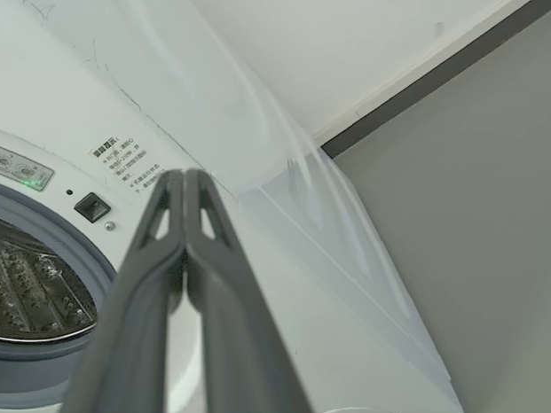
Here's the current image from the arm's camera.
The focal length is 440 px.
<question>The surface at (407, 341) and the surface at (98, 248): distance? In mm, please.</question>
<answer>347 mm.</answer>
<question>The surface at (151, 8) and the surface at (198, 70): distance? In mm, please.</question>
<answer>88 mm.</answer>
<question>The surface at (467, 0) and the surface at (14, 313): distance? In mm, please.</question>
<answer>992 mm.</answer>
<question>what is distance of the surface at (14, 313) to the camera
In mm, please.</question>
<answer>684 mm.</answer>
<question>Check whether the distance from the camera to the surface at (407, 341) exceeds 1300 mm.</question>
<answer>No.</answer>
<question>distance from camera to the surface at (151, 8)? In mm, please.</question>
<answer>454 mm.</answer>
